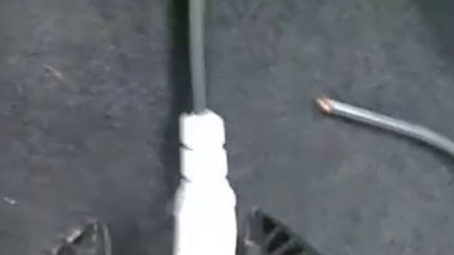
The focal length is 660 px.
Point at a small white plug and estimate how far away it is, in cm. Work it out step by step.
Pixel: (216, 215)
Endpoints: (176, 229), (235, 233)
Apparent size = √((235 − 176)² + (233 − 229)²) = 59 px
Real size ≈ 1.4 cm
Distance from the camera = focal length × real size ÷ apparent size = 660 × 1.4 ÷ 59 = 15.7 cm
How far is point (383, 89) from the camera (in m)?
0.154
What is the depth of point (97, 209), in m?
0.156
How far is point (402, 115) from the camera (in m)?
0.157
